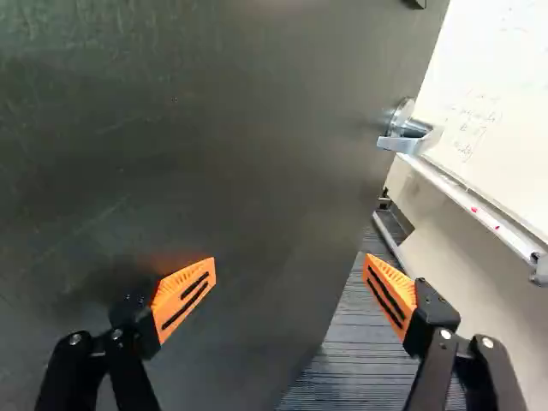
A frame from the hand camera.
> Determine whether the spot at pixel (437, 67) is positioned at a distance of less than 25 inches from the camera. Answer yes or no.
no
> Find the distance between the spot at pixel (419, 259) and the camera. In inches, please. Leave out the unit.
50.8
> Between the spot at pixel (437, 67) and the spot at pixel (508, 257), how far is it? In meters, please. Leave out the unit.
1.017
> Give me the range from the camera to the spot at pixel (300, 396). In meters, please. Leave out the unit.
0.822
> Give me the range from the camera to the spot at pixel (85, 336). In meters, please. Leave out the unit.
0.101
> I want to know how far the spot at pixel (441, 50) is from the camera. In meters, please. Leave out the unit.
1.060
